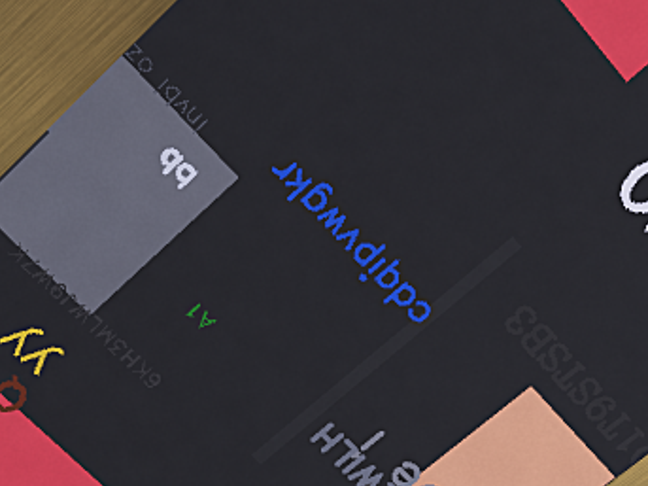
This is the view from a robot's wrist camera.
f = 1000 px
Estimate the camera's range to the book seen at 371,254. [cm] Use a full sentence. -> In this image, the depth of the book seen at 371,254 is roughly 21.7 cm.
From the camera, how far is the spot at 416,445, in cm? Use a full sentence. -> The spot at 416,445 lies at roughly 23.0 cm from the camera.
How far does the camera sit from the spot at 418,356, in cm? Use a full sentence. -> The spot at 418,356 is at a depth of 22.4 cm.
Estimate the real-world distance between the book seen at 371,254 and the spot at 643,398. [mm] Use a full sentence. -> The Euclidean distance from the book seen at 371,254 to the spot at 643,398 measures 71 mm.
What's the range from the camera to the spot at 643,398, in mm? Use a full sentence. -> The distance from the camera to the spot at 643,398 is 227 mm.
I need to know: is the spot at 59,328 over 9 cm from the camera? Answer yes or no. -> yes
